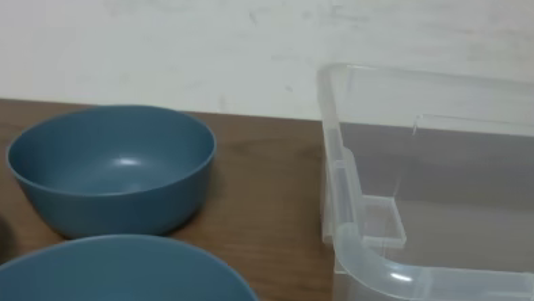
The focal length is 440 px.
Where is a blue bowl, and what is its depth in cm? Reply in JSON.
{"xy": [110, 164], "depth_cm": 44.1}
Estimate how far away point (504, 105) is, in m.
0.392
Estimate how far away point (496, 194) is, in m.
0.437
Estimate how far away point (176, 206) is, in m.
0.352
